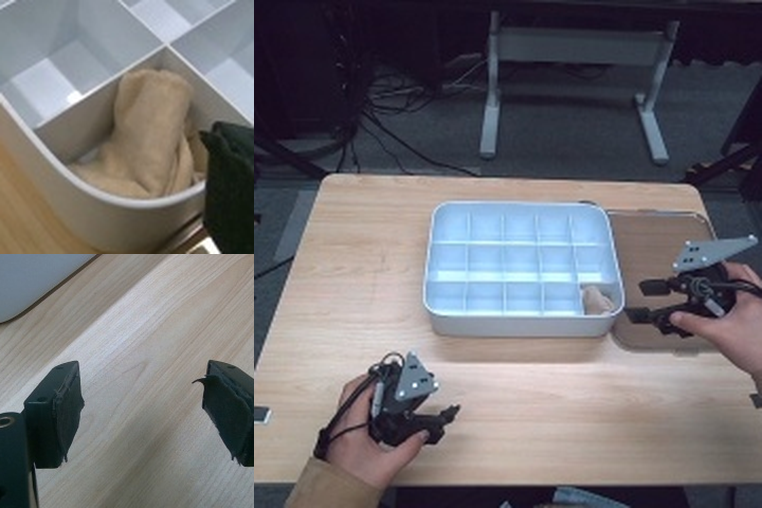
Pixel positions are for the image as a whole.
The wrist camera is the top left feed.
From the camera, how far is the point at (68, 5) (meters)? 0.262m
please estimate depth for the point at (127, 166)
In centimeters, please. 21.5cm
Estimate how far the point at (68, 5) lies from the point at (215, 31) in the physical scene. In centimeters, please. 7.5cm
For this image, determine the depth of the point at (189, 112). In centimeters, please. 23.6cm
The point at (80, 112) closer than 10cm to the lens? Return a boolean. false
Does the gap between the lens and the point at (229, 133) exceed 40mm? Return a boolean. true
